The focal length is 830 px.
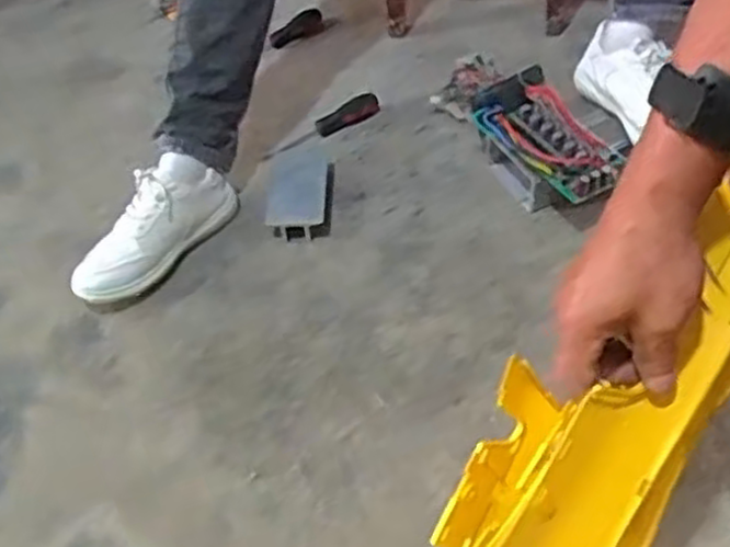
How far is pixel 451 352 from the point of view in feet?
3.22

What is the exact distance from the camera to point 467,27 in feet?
4.54

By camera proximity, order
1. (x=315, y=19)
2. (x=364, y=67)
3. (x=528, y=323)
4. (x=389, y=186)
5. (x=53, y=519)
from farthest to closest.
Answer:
(x=315, y=19), (x=364, y=67), (x=389, y=186), (x=528, y=323), (x=53, y=519)

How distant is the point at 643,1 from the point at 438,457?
612mm

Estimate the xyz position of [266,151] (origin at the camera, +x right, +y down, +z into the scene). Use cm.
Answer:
(-14.4, -17.8, 121.6)

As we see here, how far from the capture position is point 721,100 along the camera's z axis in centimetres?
41.9

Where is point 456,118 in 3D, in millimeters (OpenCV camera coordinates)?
(135, -229, 1231)

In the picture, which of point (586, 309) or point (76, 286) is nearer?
point (586, 309)

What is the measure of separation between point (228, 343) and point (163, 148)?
27.8cm

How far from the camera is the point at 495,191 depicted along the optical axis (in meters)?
1.13

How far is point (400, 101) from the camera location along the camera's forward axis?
4.151ft

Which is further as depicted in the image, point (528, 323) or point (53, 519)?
point (528, 323)

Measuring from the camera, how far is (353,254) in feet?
3.57

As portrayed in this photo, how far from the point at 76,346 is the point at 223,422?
23.4 centimetres

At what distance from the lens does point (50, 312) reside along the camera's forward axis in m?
1.05

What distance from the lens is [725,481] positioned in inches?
33.64

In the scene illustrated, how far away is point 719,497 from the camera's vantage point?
84.5 cm

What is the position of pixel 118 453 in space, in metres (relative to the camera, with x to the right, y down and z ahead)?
(-0.274, 0.200, 0.920)

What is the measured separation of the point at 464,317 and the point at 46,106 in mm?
778

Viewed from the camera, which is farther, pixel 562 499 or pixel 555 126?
pixel 555 126

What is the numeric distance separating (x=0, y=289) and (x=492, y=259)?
25.09 inches

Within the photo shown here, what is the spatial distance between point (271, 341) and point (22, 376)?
0.995 ft

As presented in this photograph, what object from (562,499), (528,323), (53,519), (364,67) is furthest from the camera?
(364,67)
